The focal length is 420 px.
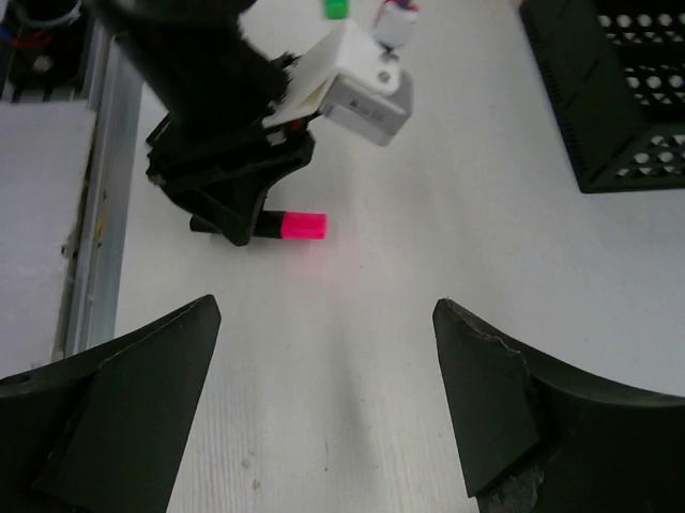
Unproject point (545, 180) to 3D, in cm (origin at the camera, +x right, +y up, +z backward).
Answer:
(18.7, 7.7, -38.5)

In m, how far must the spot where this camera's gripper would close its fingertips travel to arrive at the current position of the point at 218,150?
0.133

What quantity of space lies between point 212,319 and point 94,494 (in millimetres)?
75

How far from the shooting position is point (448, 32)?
18.26 inches

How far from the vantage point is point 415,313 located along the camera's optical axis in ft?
1.086

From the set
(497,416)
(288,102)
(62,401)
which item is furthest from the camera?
(288,102)

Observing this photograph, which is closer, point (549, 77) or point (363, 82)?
point (363, 82)

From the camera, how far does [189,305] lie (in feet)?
0.439

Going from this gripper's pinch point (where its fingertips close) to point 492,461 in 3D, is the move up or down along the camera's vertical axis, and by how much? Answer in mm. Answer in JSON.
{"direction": "down", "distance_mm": 29}

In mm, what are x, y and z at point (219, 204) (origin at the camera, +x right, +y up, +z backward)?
(-82, 39, -280)

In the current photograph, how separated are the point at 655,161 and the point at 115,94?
510 millimetres

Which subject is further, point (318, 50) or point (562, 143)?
point (562, 143)

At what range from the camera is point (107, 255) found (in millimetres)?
355

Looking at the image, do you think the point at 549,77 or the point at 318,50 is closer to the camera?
the point at 318,50

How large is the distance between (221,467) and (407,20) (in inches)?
11.66

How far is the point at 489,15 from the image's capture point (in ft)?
1.563

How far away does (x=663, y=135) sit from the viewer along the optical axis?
30.7cm

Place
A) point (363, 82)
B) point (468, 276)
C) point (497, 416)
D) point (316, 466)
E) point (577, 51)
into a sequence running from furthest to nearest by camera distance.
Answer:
point (577, 51), point (468, 276), point (316, 466), point (363, 82), point (497, 416)

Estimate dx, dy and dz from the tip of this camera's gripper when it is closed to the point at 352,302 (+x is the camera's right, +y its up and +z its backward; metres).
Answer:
(0.014, -0.015, -0.185)

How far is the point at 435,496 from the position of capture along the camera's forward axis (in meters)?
0.279

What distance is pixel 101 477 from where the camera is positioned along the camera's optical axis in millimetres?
81

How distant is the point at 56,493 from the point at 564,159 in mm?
438

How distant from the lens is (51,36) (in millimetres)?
435

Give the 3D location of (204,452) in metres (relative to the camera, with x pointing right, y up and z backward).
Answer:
(-0.095, -0.131, -0.288)

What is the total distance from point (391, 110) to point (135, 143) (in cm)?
29.6

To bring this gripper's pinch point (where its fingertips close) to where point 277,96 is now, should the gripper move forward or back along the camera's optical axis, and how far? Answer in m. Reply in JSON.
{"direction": "forward", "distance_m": 0.074}

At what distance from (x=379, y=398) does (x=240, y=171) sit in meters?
0.185
